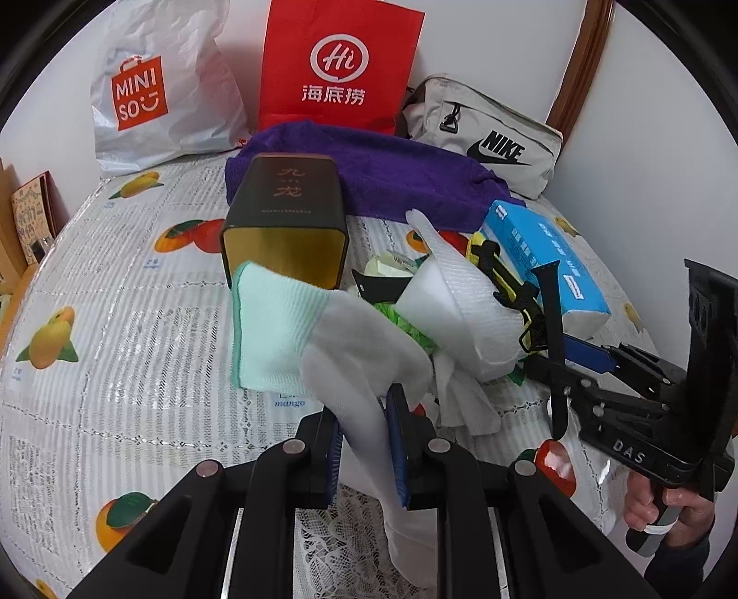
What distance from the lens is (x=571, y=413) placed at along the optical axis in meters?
0.185

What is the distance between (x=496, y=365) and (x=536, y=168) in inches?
19.99

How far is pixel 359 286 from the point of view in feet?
0.600

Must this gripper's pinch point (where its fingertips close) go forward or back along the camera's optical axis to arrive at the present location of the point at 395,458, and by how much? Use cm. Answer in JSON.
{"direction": "back", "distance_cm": 5.2}

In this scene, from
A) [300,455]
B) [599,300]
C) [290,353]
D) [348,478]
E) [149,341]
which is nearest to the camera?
[300,455]

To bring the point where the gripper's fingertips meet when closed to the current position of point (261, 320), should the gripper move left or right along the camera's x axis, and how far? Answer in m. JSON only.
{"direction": "left", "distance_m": 0.039}

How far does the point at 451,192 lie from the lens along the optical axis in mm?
364

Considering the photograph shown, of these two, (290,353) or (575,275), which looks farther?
(575,275)

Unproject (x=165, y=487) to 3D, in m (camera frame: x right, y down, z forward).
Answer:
(-0.107, 0.090, 0.104)

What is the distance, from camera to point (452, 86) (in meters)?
0.358

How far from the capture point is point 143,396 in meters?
0.130

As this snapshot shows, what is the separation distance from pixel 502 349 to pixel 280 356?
0.394 ft

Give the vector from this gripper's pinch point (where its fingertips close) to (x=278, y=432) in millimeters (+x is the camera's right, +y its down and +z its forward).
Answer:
(-46, 27, 10)

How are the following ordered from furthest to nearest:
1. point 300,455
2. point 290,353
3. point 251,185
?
point 251,185 → point 290,353 → point 300,455

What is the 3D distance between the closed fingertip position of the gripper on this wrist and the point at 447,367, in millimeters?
54

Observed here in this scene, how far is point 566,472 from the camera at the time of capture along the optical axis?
0.495ft

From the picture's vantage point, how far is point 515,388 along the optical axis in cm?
18.9

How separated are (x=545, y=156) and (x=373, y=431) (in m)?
0.617

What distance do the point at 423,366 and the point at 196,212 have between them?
0.263 meters

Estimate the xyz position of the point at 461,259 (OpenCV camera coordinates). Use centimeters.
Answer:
(5.7, -3.6, 15.7)

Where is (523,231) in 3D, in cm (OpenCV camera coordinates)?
(15.6, -8.7, 23.6)

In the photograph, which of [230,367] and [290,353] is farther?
[230,367]

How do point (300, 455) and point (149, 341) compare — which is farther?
point (149, 341)

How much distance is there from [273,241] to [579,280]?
25.6 centimetres

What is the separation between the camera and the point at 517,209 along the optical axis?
0.259 meters

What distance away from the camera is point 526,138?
0.398 meters

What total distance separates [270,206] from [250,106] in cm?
35.5
